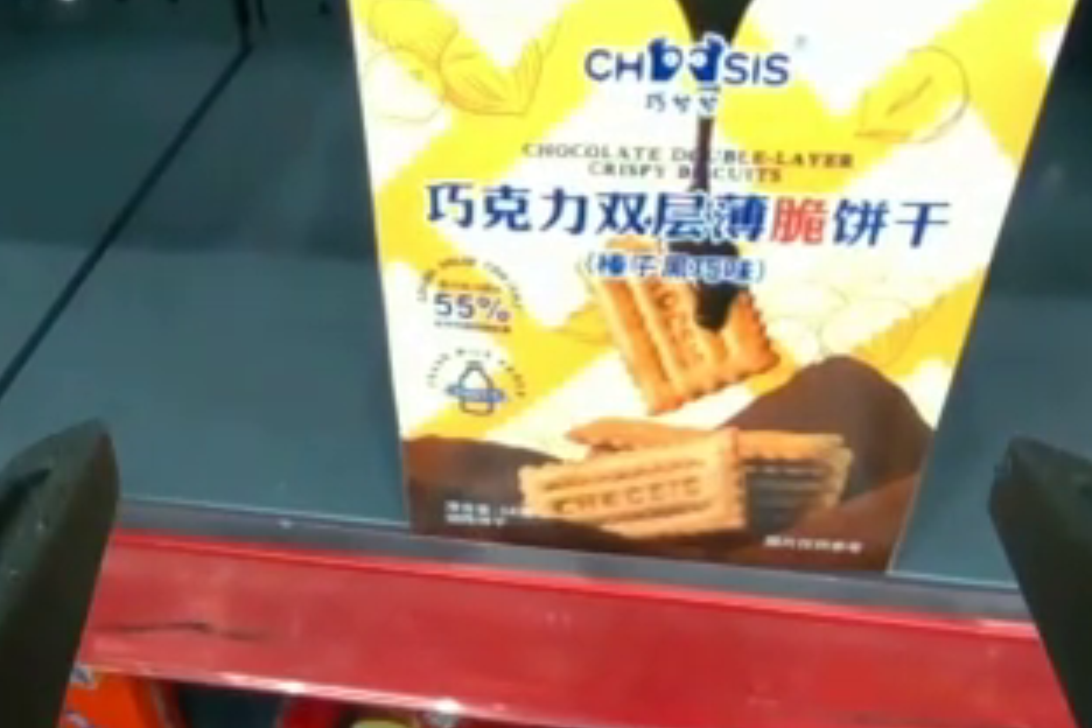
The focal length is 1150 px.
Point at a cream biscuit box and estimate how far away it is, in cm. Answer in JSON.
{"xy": [701, 138], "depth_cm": 19.1}
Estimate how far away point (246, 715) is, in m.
0.70
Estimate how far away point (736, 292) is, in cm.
21.1
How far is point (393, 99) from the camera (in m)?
0.19
